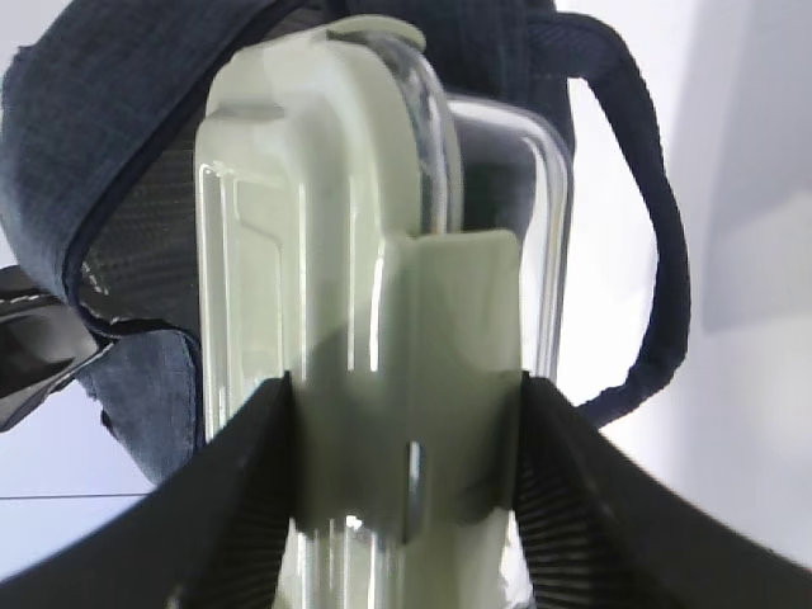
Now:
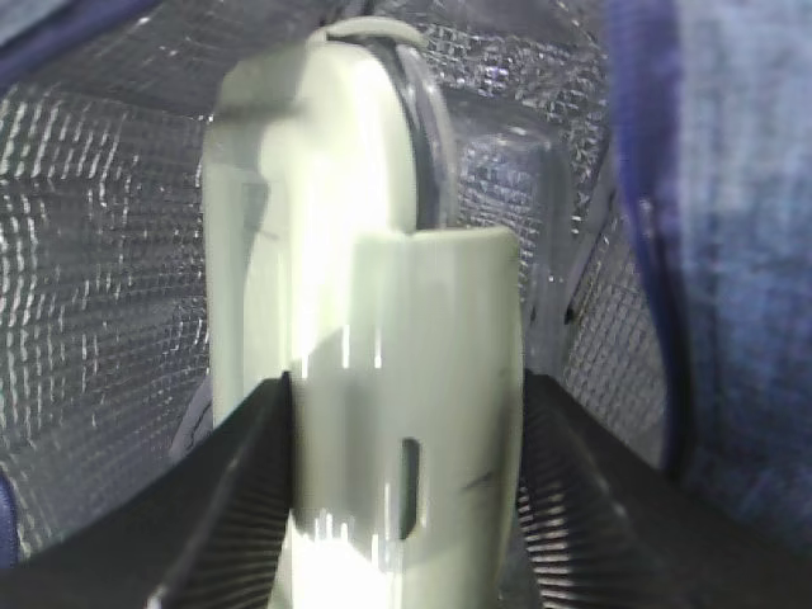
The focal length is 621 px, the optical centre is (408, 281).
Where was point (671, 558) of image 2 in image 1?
on the gripper
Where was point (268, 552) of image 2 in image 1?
on the gripper
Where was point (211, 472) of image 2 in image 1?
on the gripper
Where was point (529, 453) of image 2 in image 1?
on the gripper
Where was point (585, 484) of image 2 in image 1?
on the gripper
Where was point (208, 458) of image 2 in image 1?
on the gripper
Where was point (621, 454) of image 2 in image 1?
on the gripper
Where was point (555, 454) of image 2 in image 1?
on the gripper
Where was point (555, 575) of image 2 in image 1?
on the gripper
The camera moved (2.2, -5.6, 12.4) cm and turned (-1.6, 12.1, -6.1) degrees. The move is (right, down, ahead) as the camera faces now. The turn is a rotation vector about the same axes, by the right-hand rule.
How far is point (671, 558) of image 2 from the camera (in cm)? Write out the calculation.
Match in image 1: it moves with the camera, so can't triangulate
Depth by eye ~ 6.3 cm
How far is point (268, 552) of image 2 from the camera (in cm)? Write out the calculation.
Match in image 1: it moves with the camera, so can't triangulate
Depth by eye ~ 9.6 cm
